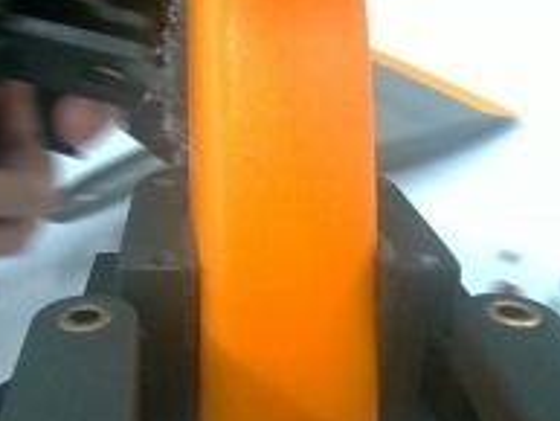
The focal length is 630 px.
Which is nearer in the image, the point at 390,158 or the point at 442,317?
the point at 442,317

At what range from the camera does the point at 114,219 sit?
14.59 inches

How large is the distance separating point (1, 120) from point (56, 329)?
7.76 inches

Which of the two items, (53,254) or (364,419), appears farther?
(53,254)

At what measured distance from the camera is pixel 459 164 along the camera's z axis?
0.345 meters

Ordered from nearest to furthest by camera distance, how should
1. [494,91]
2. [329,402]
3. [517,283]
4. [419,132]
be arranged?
[329,402] → [517,283] → [419,132] → [494,91]

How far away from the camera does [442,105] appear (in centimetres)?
37.6

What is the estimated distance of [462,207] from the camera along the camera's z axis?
0.318 meters

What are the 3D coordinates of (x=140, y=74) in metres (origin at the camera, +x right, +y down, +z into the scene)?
(-0.043, -0.042, 0.192)

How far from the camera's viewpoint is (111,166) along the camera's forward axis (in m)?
0.370

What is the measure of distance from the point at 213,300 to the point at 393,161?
0.915ft

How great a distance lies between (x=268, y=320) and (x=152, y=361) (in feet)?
0.050

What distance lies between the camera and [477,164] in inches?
13.46

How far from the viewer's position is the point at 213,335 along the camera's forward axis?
7.6cm

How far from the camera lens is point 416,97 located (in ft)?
1.284

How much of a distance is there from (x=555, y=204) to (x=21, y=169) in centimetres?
23.9

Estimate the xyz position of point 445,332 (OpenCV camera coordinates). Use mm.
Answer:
(21, 16, 82)

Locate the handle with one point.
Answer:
[274, 97]
